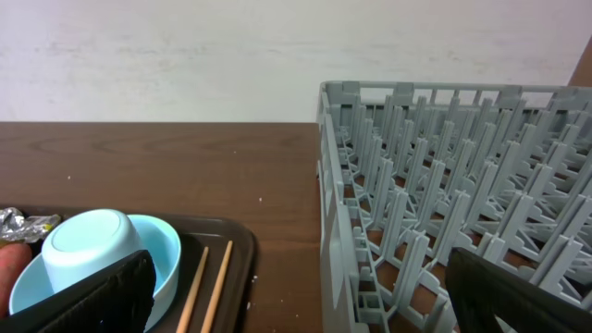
how far away is the spot at (18, 259) from the camera in this shot
I'd say 10.8 in.

From this vantage point, how far off is the spot at (206, 205)?
I'd estimate 15.2 in.

How much is the distance from the spot at (487, 214) to the spot at (18, 259)?
Somewhere around 19.2 in.

What's the distance from my viewpoint to the spot at (351, 92)?
20.2 in.

Answer this for the image: the spot at (206, 133) closer to the camera than the spot at (398, 319)? Write 1 for yes and 0 for no.
0

